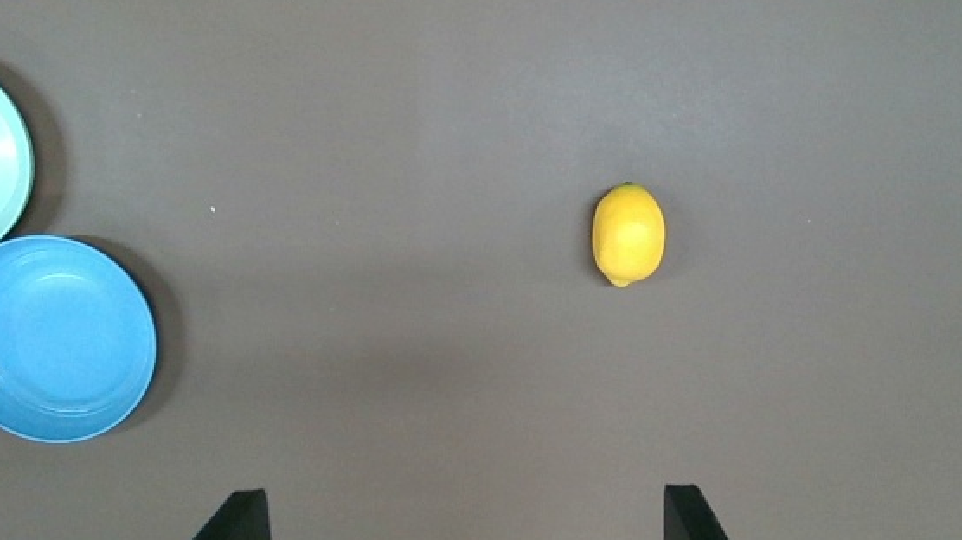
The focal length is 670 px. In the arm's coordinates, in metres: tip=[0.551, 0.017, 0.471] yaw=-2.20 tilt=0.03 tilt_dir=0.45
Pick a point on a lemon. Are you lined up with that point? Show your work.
Lemon: at (628, 231)
Spot straight below the gripper: (507, 266)
Error right in the image: about 0.105 m
Error up in the image: about 0.037 m
Image right, in the arm's axes = (cos(yaw), sin(yaw)) = (cos(-2.20), sin(-2.20)) = (-0.589, -0.808)
Image up, in the arm's axes = (-sin(yaw), cos(yaw)) = (0.808, -0.589)
Move = error right * image right + error up * image up = 0.105 * (-0.589, -0.808) + 0.037 * (0.808, -0.589) = (-0.032, -0.107) m
Target = tip + move = (0.551, 0.017) + (-0.032, -0.107) = (0.519, -0.090) m
Length of the move = sqrt((-0.032)^2 + (-0.107)^2) = 0.112 m
Lined up (within 0.02 m)? 0.112 >= 0.02, so no
